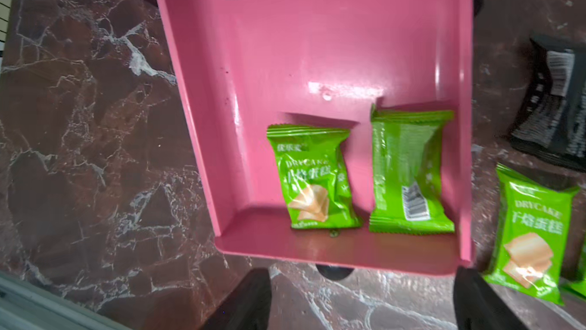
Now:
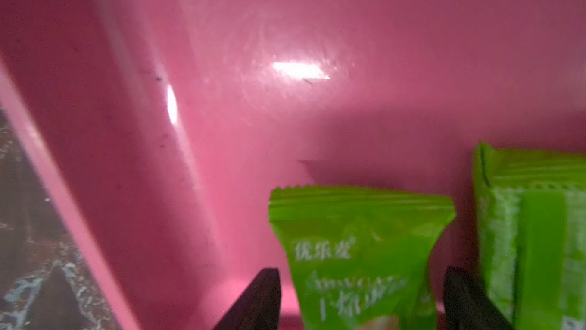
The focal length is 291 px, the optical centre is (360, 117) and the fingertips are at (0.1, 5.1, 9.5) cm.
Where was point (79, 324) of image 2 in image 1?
[169, 222]
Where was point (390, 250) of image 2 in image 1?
[319, 149]
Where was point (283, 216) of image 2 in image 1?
[273, 135]
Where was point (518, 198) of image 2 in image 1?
[383, 127]
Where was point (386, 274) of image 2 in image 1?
[316, 160]
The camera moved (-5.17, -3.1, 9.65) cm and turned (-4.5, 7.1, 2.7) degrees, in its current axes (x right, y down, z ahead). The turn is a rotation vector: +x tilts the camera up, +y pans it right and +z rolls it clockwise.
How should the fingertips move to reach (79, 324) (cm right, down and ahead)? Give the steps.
Same point in image 1: (169, 222)
Lens distortion: small
With the camera's turn undone = (169, 222) rotated by (4.5, -7.1, -2.7) degrees = (124, 216)
Disparity in y = 216 - 324 = -108 px
Pixels from centre = 216 - 117 = 99 px
Depth = (focal length * move down - pixels from centre * move ahead) / disparity = (291 * (-3.1) - 99 * 9.65) / (-108) = (-902.1 - 955.35) / (-108) = -1857.45 / (-108) = 17.2 cm
Right of the camera ~ -16.7 cm
Down from the camera ~ 11.5 cm
From the fingertips = (right, down, depth) - fingertips = (-16.7, 11.5, 17.2) - (0.1, 5.1, 9.5) = (-16.8, 6.4, 7.7) cm
Would the fingertips close on that exact spot? no
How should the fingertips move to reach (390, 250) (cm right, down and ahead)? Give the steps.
Same point in image 1: (319, 149)
Lens distortion: small
With the camera's turn undone = (319, 149) rotated by (4.5, -7.1, -2.7) degrees = (283, 129)
Disparity in y = 129 - 250 = -121 px
Pixels from centre = 129 - 117 = 12 px
Depth = (focal length * move down - pixels from centre * move ahead) / disparity = (291 * (-3.1) - 12 * 9.65) / (-121) = (-902.1 - 115.8) / (-121) = -1017.9 / (-121) = 8.4 cm
Right of the camera ~ 0.9 cm
Down from the camera ~ 3.6 cm
From the fingertips = (right, down, depth) - fingertips = (0.9, 3.6, 8.4) - (0.1, 5.1, 9.5) = (0.8, -1.5, -1.1) cm
Would the fingertips close on that exact spot? maybe
